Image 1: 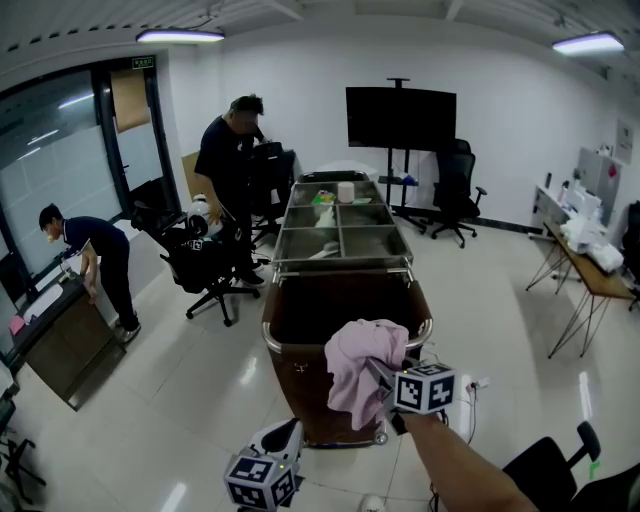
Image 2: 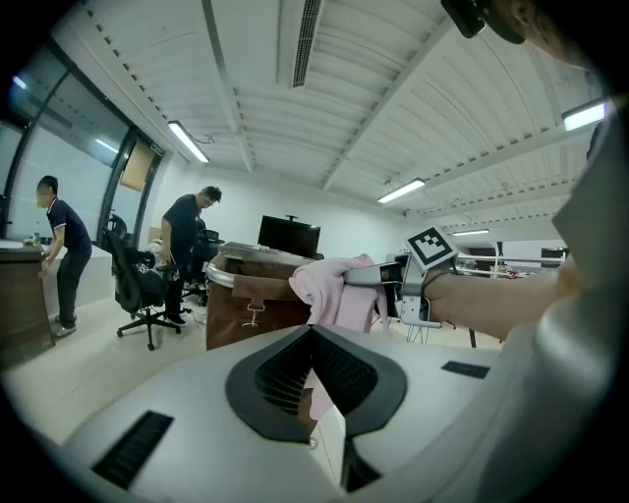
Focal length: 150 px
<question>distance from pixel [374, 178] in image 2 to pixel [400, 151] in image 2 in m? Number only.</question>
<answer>0.99</answer>
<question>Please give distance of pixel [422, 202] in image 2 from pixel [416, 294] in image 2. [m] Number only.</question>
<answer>4.53</answer>
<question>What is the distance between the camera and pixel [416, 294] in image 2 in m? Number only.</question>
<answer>0.18</answer>
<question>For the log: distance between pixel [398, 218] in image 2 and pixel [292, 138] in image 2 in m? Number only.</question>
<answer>3.63</answer>
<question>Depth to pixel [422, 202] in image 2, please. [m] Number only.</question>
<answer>3.43</answer>
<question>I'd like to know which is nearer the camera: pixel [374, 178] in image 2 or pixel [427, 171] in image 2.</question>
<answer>pixel [427, 171] in image 2</answer>
